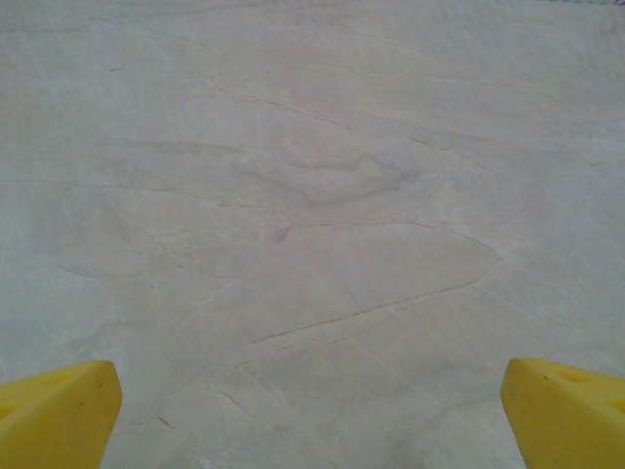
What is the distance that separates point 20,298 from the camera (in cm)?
15.6

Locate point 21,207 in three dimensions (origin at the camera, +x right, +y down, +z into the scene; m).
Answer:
(-0.138, -0.014, 0.184)

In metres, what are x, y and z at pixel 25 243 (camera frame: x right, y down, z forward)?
(-0.128, 0.004, 0.172)

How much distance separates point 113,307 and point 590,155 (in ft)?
0.87

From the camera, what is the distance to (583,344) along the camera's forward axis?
0.502 feet

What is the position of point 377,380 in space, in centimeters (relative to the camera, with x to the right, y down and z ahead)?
(2.6, 5.4, 14.2)

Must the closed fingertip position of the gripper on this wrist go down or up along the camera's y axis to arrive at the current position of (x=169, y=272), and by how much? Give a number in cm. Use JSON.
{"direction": "up", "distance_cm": 1.9}

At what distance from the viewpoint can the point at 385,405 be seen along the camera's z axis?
0.14 m

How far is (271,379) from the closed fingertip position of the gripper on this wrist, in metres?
0.05

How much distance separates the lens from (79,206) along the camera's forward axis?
186mm

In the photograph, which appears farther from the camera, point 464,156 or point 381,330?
point 464,156

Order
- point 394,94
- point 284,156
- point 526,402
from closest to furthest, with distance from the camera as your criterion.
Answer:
point 526,402 → point 284,156 → point 394,94

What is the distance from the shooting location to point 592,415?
6.5 centimetres

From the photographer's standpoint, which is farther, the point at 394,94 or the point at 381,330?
the point at 394,94

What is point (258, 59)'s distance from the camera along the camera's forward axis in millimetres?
271

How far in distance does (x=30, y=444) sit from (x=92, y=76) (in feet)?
0.83

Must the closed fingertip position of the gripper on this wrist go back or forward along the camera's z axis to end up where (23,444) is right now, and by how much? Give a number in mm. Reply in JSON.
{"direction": "back", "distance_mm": 29}

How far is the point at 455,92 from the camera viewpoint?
10.05 inches

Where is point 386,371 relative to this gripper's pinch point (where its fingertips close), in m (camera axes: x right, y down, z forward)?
(0.029, 0.016, 0.051)

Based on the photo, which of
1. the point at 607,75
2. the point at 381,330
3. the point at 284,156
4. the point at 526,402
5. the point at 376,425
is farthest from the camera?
the point at 607,75

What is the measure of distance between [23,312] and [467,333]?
0.18 metres

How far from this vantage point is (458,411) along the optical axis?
0.448 feet

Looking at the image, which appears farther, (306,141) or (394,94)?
(394,94)

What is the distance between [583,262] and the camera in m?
0.18

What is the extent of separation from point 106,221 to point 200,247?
4.9 cm

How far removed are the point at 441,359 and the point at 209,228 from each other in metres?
0.12

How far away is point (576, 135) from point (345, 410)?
0.22 meters
